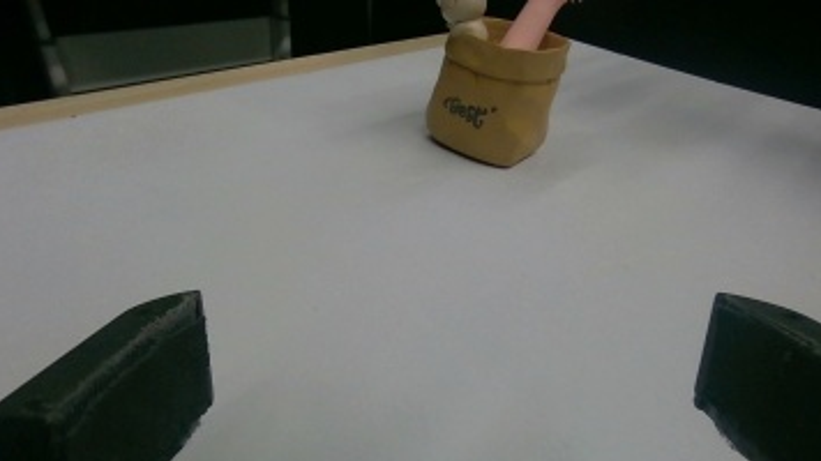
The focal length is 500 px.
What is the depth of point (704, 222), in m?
0.315
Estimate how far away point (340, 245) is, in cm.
25.1
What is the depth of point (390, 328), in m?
0.208
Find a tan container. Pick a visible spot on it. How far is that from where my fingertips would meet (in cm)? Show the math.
Where the fingertips would meet: at (453, 305), depth ≈ 11.2 cm
Tan container: at (487, 111), depth ≈ 31.7 cm
Forward = object depth − fingertip depth = 31.7 − 11.2 = 20.5 cm
Right of the fingertips ≈ 4.2 cm
Down from the fingertips ≈ -11.1 cm
Distance = √(forward² + right² + down²) = √(20.5² + 4.2² + (-11.1)²) = 23.7 cm
